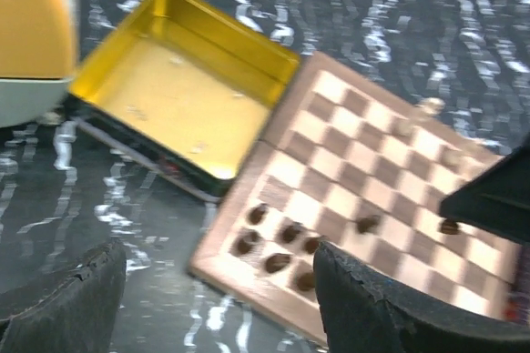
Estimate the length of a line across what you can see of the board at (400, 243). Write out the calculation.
True size ≈ 28.9 cm
Endpoints: (248, 158), (505, 302)
Size in pixels = √((505 - 248)² + (302 - 158)²) = 295 px
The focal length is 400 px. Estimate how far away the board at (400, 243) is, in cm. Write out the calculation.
Distance from the camera = focal length · true size / size in pixels = 400 · 28.9 / 295 = 39.2 cm
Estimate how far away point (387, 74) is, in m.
0.489
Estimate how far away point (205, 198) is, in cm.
38.0
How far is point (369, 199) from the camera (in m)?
0.391
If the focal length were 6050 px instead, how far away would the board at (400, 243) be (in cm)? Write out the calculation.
Distance from the camera = focal length · true size / size in pixels = 6050 · 28.9 / 295 = 592.7 cm
